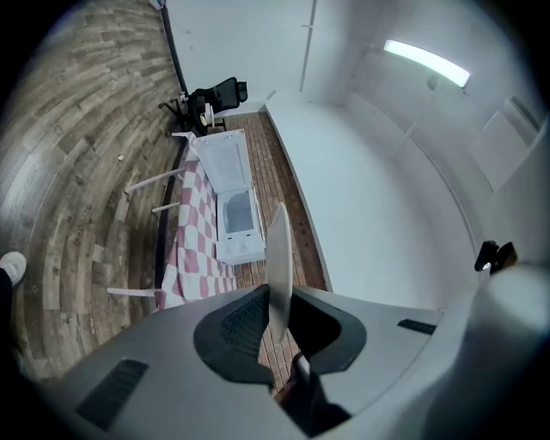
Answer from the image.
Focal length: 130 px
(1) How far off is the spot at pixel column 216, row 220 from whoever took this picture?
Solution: Approximately 28.8 inches.
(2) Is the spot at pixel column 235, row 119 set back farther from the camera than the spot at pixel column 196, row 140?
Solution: Yes.
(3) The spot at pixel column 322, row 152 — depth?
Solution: Approximately 53.1 inches.
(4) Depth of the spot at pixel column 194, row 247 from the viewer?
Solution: Approximately 17.1 inches.
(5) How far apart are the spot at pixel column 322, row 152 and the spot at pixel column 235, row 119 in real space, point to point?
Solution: Approximately 66.9 inches.
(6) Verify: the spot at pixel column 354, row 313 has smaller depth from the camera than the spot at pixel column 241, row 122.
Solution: Yes.
